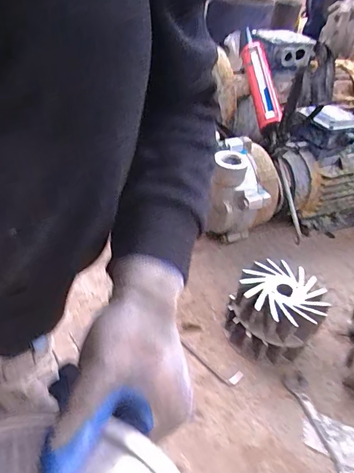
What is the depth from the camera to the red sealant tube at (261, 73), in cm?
88.9
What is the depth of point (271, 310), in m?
0.589
